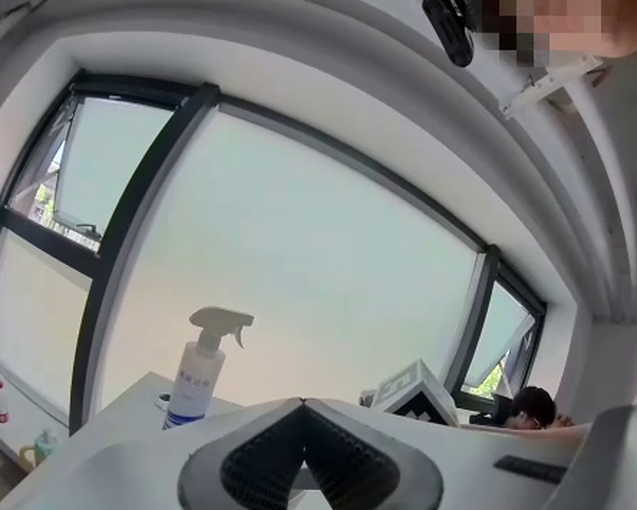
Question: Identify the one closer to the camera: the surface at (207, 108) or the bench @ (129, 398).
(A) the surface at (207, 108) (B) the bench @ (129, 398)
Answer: B

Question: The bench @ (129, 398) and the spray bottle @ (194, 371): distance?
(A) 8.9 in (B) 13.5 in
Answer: A

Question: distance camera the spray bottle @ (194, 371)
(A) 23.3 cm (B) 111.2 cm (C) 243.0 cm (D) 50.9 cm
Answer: A

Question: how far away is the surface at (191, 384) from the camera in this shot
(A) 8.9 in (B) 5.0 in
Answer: A

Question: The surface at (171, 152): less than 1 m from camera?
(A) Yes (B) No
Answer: A

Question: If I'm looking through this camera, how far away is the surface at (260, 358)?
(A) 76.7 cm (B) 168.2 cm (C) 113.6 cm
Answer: A

